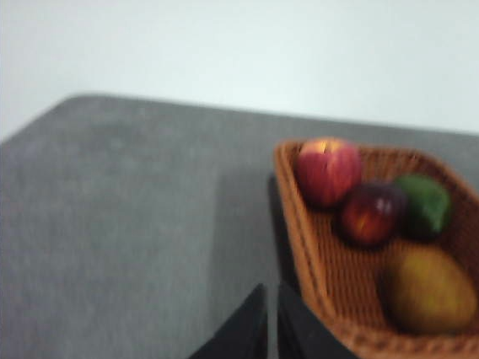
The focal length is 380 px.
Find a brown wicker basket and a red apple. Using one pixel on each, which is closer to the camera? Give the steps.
Brown wicker basket: pixel (336, 273), depth ≈ 32.4 cm
Red apple: pixel (329, 163), depth ≈ 36.9 cm
Compare the depths: 32.4 < 36.9
Closer: brown wicker basket
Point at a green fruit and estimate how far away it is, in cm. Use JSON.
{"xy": [430, 204], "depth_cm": 35.6}
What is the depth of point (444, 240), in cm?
37.4
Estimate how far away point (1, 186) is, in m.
0.386
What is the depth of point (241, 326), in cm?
9.3
